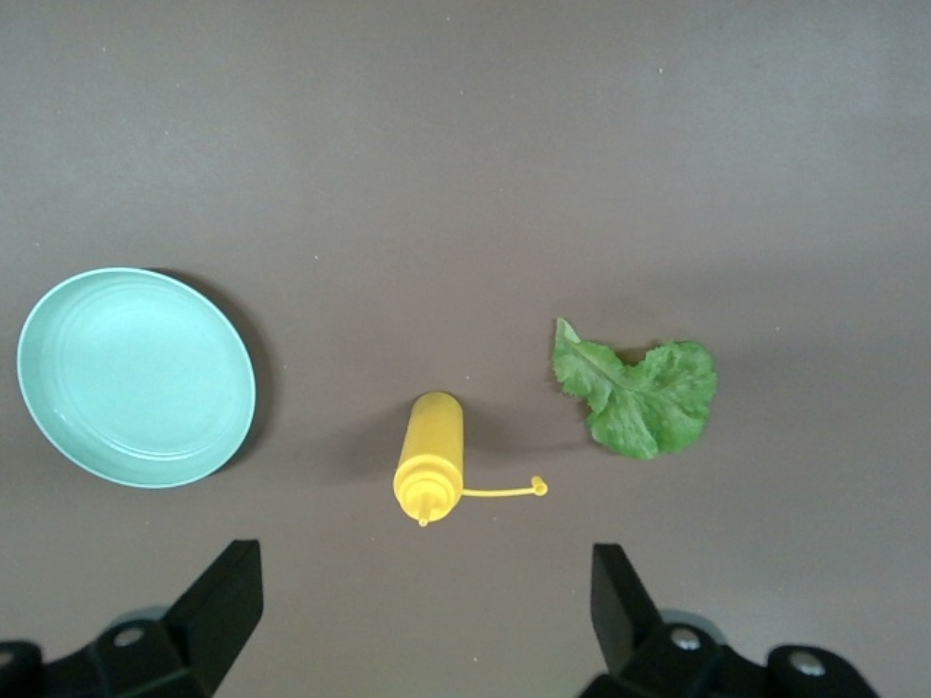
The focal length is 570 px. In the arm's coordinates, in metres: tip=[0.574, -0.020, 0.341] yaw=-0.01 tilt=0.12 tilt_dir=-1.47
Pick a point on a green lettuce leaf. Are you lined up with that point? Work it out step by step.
Green lettuce leaf: at (648, 406)
Going straight down, the gripper lands at: (447, 328)
Gap right in the picture ~ 0.180 m
Gap up in the picture ~ -0.072 m
Picture right, in the arm's axes = (cos(yaw), sin(yaw)) = (cos(-0.01), sin(-0.01)) = (1.000, -0.010)
Picture up, in the arm's axes = (-sin(yaw), cos(yaw)) = (0.010, 1.000)
Move = gap right * picture right + gap up * picture up = 0.180 * (1.000, -0.010) + (-0.072) * (0.010, 1.000) = (0.179, -0.074) m
Goal = tip + move = (0.574, -0.020) + (0.179, -0.074) = (0.753, -0.094) m
Length of the move = sqrt(0.179**2 + (-0.074)**2) = 0.194 m
Lined up (within 0.02 m)? 0.194 >= 0.02, so no
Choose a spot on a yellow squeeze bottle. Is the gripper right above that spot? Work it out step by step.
Yellow squeeze bottle: at (428, 479)
Going straight down, the gripper lands at: (447, 328)
Gap right in the picture ~ -0.011 m
Gap up in the picture ~ -0.072 m
Picture right, in the arm's axes = (cos(yaw), sin(yaw)) = (cos(-0.01), sin(-0.01)) = (1.000, -0.010)
Picture up, in the arm's axes = (-sin(yaw), cos(yaw)) = (0.010, 1.000)
Move = gap right * picture right + gap up * picture up = -0.011 * (1.000, -0.010) + (-0.072) * (0.010, 1.000) = (-0.012, -0.072) m
Goal = tip + move = (0.574, -0.020) + (-0.012, -0.072) = (0.562, -0.092) m
Length of the move = sqrt((-0.012)**2 + (-0.072)**2) = 0.073 m
Lined up (within 0.02 m)? 0.073 >= 0.02, so no
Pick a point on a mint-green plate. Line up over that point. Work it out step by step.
Mint-green plate: at (137, 378)
Going straight down, the gripper lands at: (447, 328)
Gap right in the picture ~ -0.275 m
Gap up in the picture ~ -0.042 m
Picture right, in the arm's axes = (cos(yaw), sin(yaw)) = (cos(-0.01), sin(-0.01)) = (1.000, -0.010)
Picture up, in the arm's axes = (-sin(yaw), cos(yaw)) = (0.010, 1.000)
Move = gap right * picture right + gap up * picture up = -0.275 * (1.000, -0.010) + (-0.042) * (0.010, 1.000) = (-0.275, -0.039) m
Goal = tip + move = (0.574, -0.020) + (-0.275, -0.039) = (0.299, -0.059) m
Length of the move = sqrt((-0.275)**2 + (-0.039)**2) = 0.278 m
Lined up already (within 0.02 m)? 0.278 >= 0.02, so no
